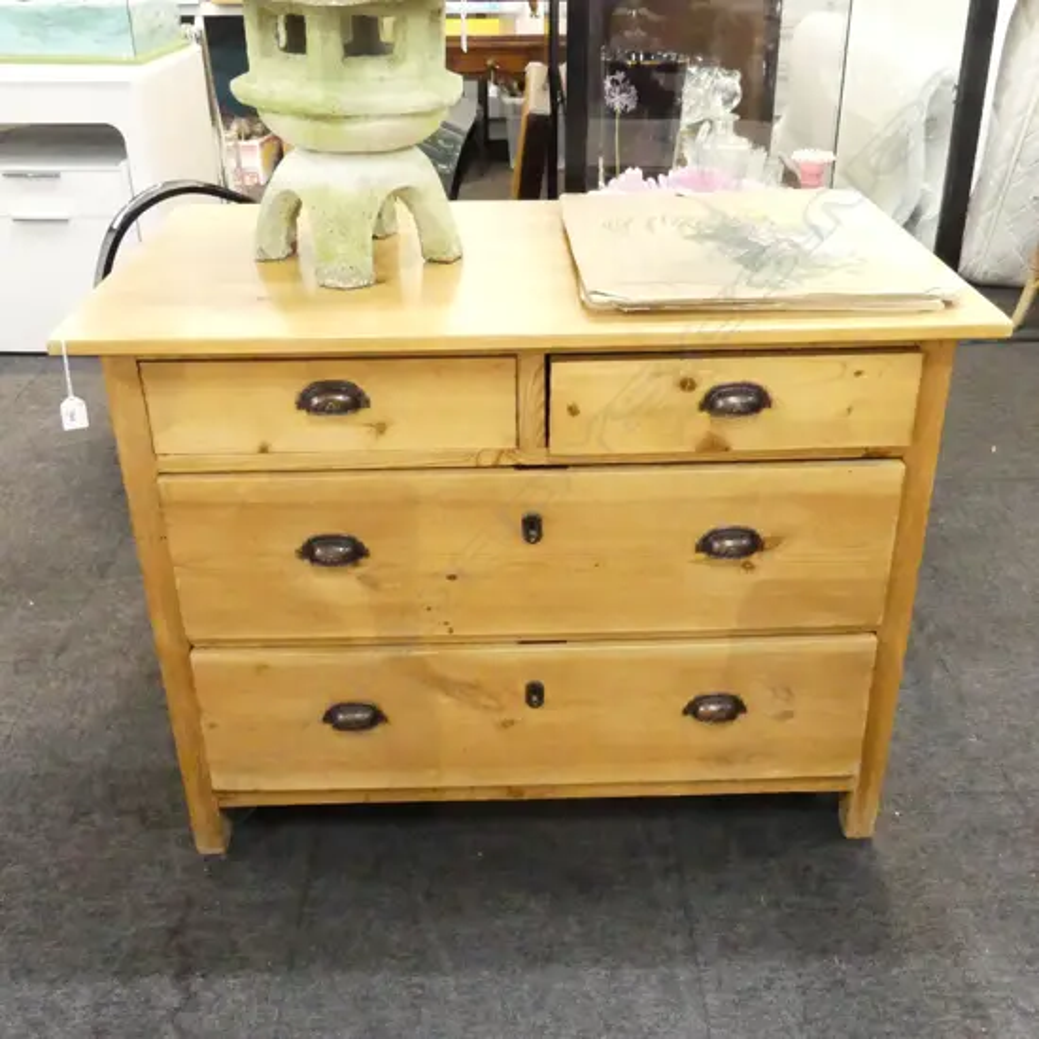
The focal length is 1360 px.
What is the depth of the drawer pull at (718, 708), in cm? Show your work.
Edges: (682, 708), (746, 708)
True size: about 8.5 cm
Apparent size = 746 - 682 = 64 px
Depth = focal length * true size / apparent size = 1360 * 8.5 / 64 = 180.6 cm
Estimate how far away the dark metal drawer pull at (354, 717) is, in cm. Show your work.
Edges: (322, 717), (387, 717)
True size: about 8.7 cm
Apparent size = 387 - 322 = 65 px
Depth = focal length * true size / apparent size = 1360 * 8.7 / 65 = 182.0 cm
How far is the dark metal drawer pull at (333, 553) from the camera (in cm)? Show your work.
Edges: (297, 550), (368, 550)
True size: about 8.8 cm
Apparent size = 368 - 297 = 71 px
Depth = focal length * true size / apparent size = 1360 * 8.8 / 71 = 168.6 cm
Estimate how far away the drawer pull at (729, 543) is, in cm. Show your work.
Edges: (695, 544), (765, 544)
True size: about 8.6 cm
Apparent size = 765 - 695 = 70 px
Depth = focal length * true size / apparent size = 1360 * 8.6 / 70 = 167.1 cm
